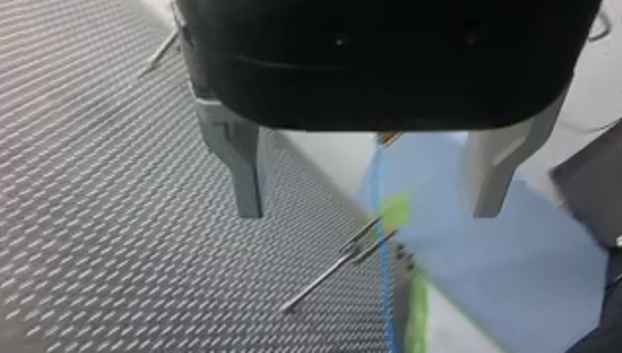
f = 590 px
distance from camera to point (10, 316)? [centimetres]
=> Its depth is about 45.6 centimetres.
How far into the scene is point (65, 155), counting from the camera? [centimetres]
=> Close to 62.2 centimetres.
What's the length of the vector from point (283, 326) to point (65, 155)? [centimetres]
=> Estimated: 30.3 centimetres.
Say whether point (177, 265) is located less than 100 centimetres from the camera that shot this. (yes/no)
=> yes
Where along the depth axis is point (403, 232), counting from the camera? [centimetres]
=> Maybe 129.9 centimetres.
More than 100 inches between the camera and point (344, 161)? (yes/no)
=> no
